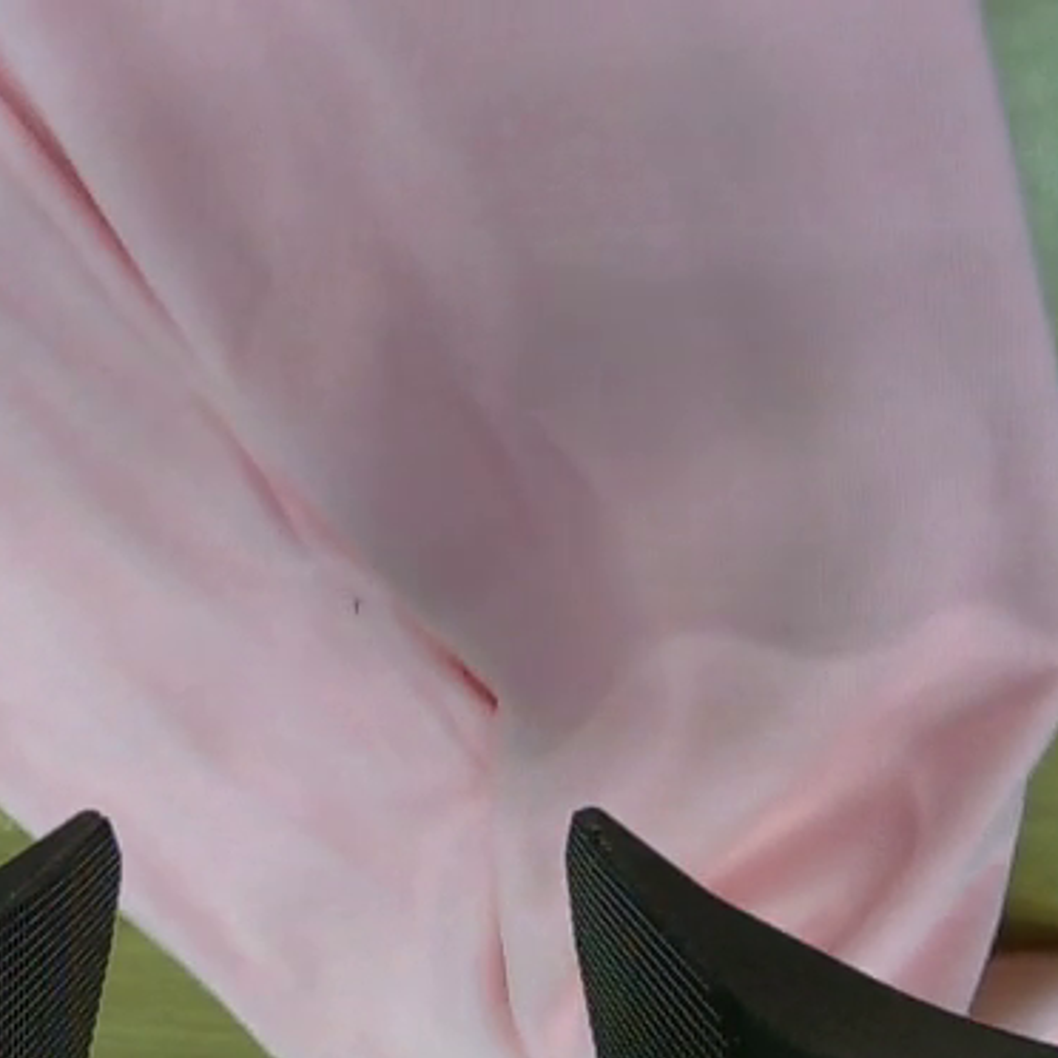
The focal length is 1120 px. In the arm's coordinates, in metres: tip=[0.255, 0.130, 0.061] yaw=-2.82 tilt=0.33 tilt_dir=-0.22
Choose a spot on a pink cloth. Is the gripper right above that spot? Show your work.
Pink cloth: at (345, 439)
Spot straight below the gripper: (421, 629)
Error right in the picture: about -0.011 m
Error up in the picture: about 0.033 m
Picture right, in the arm's axes = (cos(yaw), sin(yaw)) = (cos(-2.82), sin(-2.82)) = (-0.949, -0.316)
Picture up, in the arm's axes = (-sin(yaw), cos(yaw)) = (0.316, -0.949)
Move = error right * picture right + error up * picture up = -0.011 * (-0.949, -0.316) + 0.033 * (0.316, -0.949) = (0.021, -0.028) m
New position = tip + move = (0.255, 0.130) + (0.021, -0.028) = (0.276, 0.102) m
Length of the move = sqrt(0.021^2 + (-0.028)^2) = 0.035 m
Lined up (within 0.02 m)? 0.035 >= 0.02, so no
